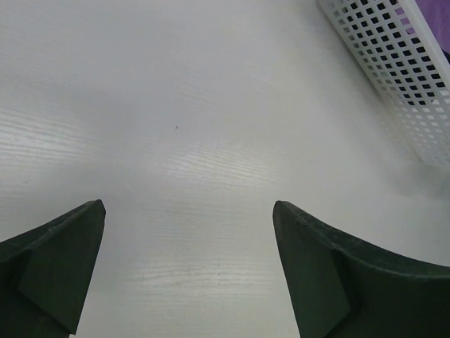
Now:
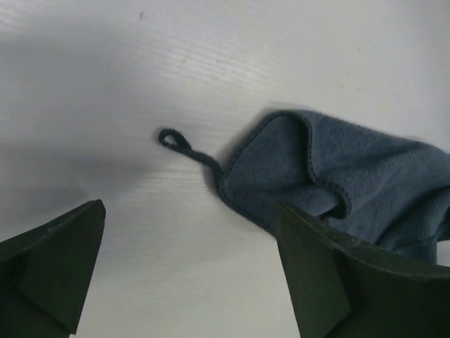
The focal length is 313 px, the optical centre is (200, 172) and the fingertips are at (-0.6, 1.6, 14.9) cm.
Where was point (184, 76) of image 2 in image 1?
[199, 157]
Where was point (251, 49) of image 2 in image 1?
[236, 140]
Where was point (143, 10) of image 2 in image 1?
[178, 124]
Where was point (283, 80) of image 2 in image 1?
[258, 156]
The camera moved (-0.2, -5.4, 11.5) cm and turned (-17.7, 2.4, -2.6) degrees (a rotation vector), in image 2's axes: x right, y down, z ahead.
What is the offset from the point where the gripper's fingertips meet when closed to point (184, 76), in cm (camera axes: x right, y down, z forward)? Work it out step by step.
Same point in image 1: (199, 157)
Lens distortion: small
Without the rotation = (199, 157) rotated by (17.7, -2.4, 2.6) degrees = (188, 55)
Shift in y = 55 - 76 = -21 px
Pixels from centre = 55 - 172 = -117 px
Depth = (focal length * move down - pixels from centre * move ahead) / shift = (313 * (-5.4) - (-117) * 11.5) / (-21) = (-1690.2 - (-1345.5)) / (-21) = -344.7 / (-21) = 16.4 cm
Right of the camera = (x - centre x) * depth / focal length = (184 - 200) * 16.4 / 313 = -0.8 cm
Down from the camera = (y - centre y) * depth / focal length = (76 - 172) * 16.4 / 313 = -5.0 cm
Offset = (right, down, depth) - fingertips = (-0.8, -5.0, 16.4) - (-0.6, 1.6, 14.9) = (-0.2, -6.6, 1.5) cm
Is that point where the fingertips would close? no
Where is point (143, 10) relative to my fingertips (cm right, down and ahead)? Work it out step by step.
Same point in image 1: (178, 124)
Lens distortion: small
Without the rotation = (178, 124) rotated by (17.7, -2.4, 2.6) degrees = (166, 15)
Shift in x = 166 - 143 = 23 px
Pixels from centre = 166 - 200 = -34 px
Depth = (focal length * move right - pixels from centre * move ahead) / shift = (313 * (-0.2) - (-34) * 11.5) / 23 = (-62.6 - (-391)) / 23 = 328.4 / 23 = 14.3 cm
Right of the camera = (x - centre x) * depth / focal length = (143 - 200) * 14.3 / 313 = -2.6 cm
Down from the camera = (y - centre y) * depth / focal length = (10 - 172) * 14.3 / 313 = -7.4 cm
Offset = (right, down, depth) - fingertips = (-2.6, -7.4, 14.3) - (-0.6, 1.6, 14.9) = (-2.0, -9.0, -0.6) cm
Is that point where the fingertips would close? no
